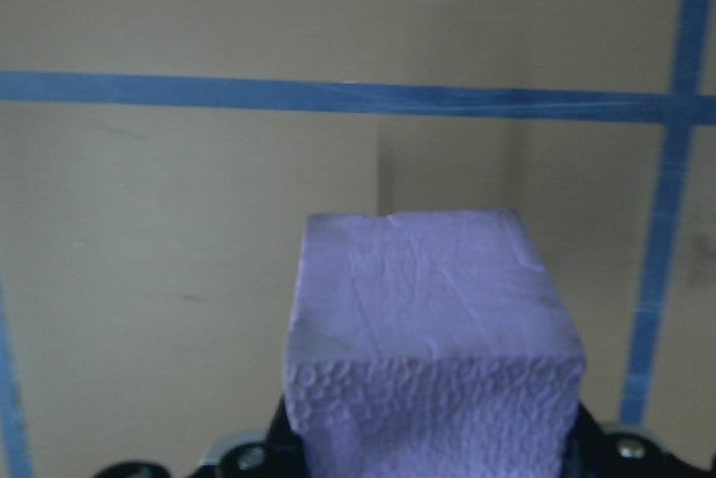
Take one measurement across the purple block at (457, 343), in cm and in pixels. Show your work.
Real span ≈ 5.5 cm
Edge pixels: (288, 343), (579, 343)
Span in pixels = 579 - 288 = 291 px
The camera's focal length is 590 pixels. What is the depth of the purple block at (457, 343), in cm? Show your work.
Distance from the camera = focal length × real span / span in pixels = 590 × 5.5 / 291 = 11.2 cm
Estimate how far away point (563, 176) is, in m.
0.213
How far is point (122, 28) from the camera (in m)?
0.203
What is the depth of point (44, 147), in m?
0.214
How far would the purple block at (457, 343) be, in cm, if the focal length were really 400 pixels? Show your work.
Distance from the camera = focal length × real span / span in pixels = 400 × 5.5 / 291 = 7.6 cm
